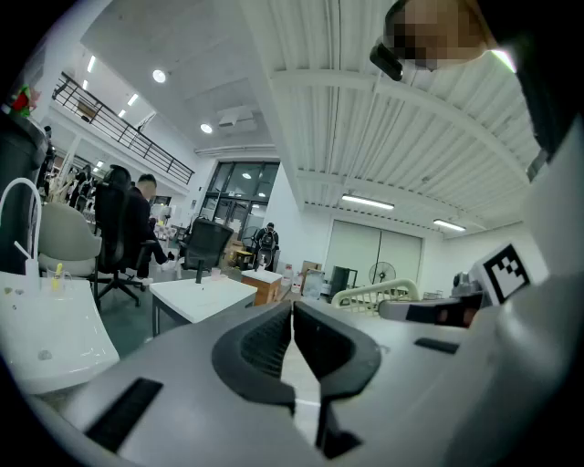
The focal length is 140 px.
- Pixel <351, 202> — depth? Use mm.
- about 3813 mm
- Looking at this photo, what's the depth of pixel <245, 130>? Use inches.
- about 190.2 in
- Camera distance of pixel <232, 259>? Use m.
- about 4.103 m
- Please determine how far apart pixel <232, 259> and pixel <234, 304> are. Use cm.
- about 365.6 cm
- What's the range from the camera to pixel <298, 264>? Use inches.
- about 172.8 in
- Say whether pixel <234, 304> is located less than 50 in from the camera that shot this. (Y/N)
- Y
